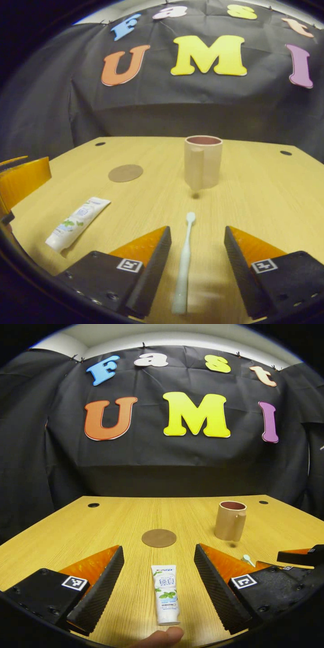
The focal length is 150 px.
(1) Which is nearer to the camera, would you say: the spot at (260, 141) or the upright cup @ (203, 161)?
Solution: The upright cup @ (203, 161).
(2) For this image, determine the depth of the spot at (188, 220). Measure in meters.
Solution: 0.193 m.
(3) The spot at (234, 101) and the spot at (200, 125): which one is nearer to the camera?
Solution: The spot at (234, 101).
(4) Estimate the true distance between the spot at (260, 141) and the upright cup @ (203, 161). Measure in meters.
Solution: 0.495 m.
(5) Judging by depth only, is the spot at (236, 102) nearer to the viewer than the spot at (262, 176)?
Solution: No.
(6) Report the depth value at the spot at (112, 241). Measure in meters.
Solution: 0.169 m.
